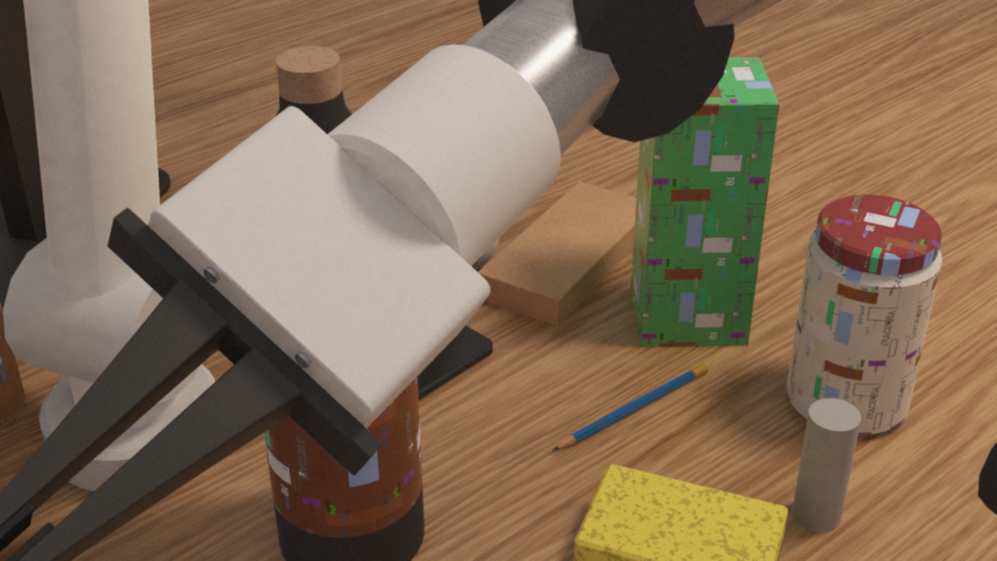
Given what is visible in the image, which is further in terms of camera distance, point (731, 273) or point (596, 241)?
point (596, 241)

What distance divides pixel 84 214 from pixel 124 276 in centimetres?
4.5

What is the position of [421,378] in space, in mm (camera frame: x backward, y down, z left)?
(-903, 68, 53)

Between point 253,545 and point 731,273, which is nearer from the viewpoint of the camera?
point 253,545

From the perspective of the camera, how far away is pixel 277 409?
1.146 feet

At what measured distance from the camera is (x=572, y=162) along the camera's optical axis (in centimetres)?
117.0

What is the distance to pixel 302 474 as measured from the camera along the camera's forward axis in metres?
0.712

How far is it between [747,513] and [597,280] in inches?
11.37

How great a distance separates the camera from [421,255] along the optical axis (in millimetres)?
377

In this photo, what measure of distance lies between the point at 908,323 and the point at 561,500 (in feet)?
0.791

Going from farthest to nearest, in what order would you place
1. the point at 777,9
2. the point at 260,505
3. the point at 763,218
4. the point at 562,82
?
1. the point at 777,9
2. the point at 763,218
3. the point at 260,505
4. the point at 562,82

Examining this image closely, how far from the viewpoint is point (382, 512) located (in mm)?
733

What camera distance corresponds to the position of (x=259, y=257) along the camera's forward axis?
35.8 centimetres

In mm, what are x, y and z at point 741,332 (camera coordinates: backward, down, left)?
(-938, 37, -174)

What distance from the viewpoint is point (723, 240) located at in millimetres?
894

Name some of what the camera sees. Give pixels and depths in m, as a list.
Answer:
- jar (865, 307): 0.801 m

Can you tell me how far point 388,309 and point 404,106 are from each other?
65 mm

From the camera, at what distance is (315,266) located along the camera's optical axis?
363 mm
